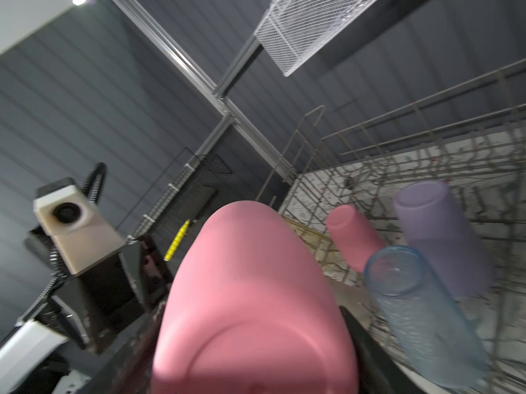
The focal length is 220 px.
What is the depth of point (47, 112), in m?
0.64
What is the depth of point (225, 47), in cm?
69.1
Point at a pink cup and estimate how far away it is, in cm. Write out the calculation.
Location: (356, 238)
Endpoints: (338, 247), (371, 225)
Span in the image = √((371 - 338)² + (247 - 225)²) = 40 px
Actual span ≈ 6.9 cm
Depth = focal length · actual span / span in the image = 220 · 6.9 / 40 = 38.0 cm
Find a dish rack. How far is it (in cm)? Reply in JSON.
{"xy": [503, 155], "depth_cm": 39.4}
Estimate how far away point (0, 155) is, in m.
0.59
